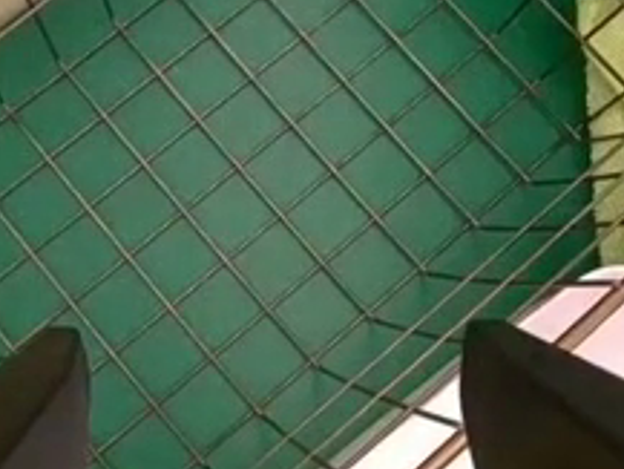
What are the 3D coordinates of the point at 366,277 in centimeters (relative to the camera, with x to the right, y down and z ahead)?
(2.0, 1.7, 37.5)

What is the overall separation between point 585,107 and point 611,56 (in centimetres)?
2.5

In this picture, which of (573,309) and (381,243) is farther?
(381,243)

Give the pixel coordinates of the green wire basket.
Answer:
[254, 139]

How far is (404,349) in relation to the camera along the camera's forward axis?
0.371 m

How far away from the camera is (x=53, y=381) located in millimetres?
86

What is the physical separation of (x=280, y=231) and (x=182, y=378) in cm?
6.9

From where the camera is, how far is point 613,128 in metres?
0.388

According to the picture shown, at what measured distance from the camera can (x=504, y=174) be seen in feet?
1.287

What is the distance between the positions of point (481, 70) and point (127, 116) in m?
0.148

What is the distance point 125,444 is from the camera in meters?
0.347

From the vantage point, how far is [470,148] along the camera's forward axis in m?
0.392

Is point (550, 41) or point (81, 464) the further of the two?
point (550, 41)

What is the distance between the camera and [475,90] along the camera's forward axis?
1.304 ft

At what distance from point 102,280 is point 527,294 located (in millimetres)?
167

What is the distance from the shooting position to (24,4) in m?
0.352

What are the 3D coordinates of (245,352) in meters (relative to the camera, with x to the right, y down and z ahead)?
(-0.027, 0.045, 0.361)

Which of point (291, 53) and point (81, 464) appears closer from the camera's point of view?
point (81, 464)
